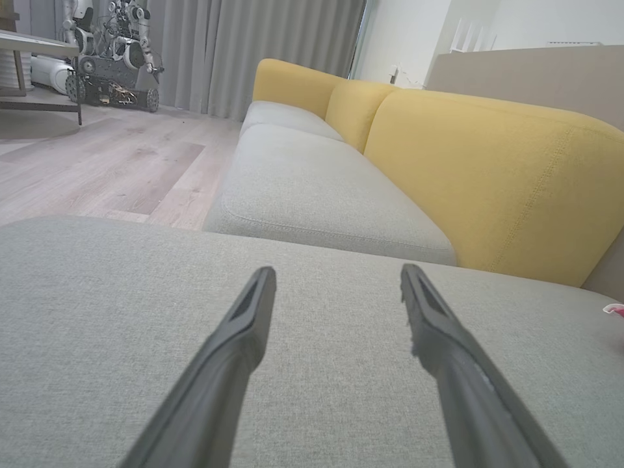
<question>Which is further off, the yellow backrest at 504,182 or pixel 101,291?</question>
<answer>The yellow backrest at 504,182.</answer>
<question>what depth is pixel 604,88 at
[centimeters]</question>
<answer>77.6 centimeters.</answer>
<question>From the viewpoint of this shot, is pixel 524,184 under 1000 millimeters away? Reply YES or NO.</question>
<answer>YES.</answer>
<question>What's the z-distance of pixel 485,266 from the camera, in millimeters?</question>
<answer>700 millimeters.</answer>
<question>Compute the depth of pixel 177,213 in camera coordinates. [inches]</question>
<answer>51.5 inches.</answer>
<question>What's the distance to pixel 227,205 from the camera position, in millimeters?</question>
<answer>650 millimeters.</answer>
